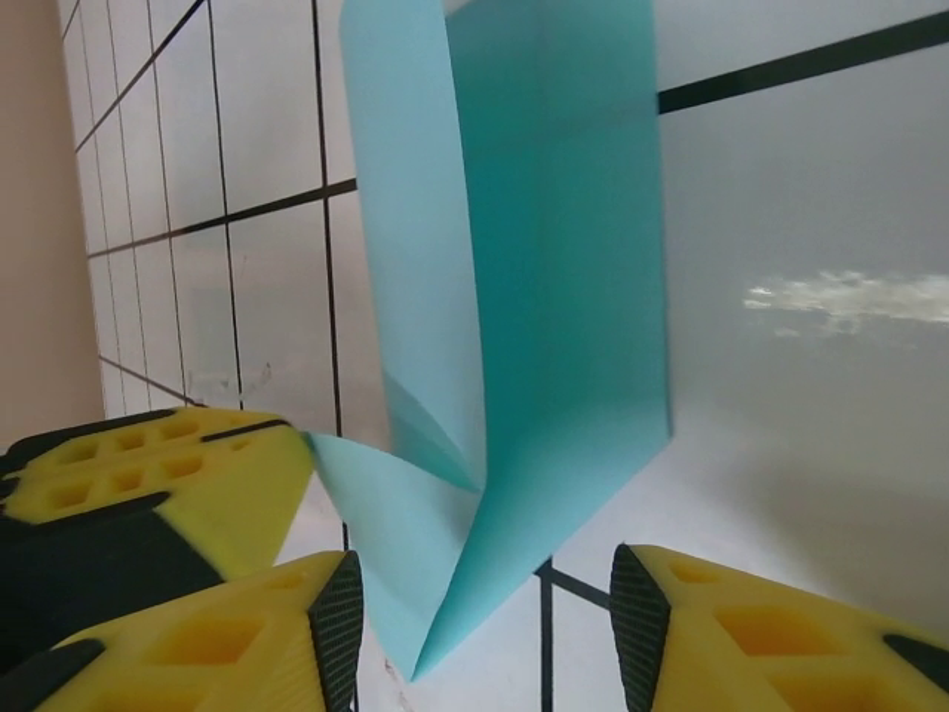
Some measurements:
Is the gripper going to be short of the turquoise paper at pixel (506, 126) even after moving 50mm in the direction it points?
Yep.

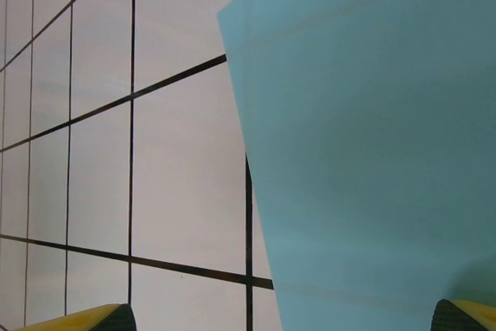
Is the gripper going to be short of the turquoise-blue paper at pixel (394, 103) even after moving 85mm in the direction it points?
Nope.

